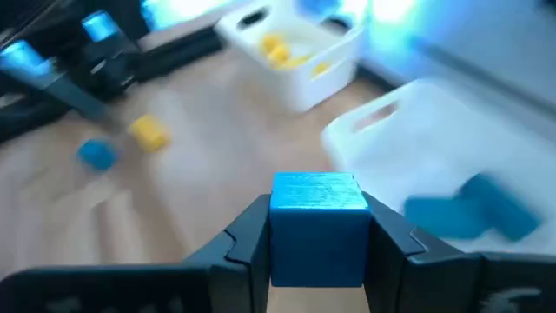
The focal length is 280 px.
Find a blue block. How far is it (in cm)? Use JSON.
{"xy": [319, 207], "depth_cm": 8.5}
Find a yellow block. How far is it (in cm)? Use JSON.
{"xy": [149, 133], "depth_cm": 39.7}
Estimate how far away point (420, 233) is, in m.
0.073
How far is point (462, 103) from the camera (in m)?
0.270
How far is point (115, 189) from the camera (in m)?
0.360
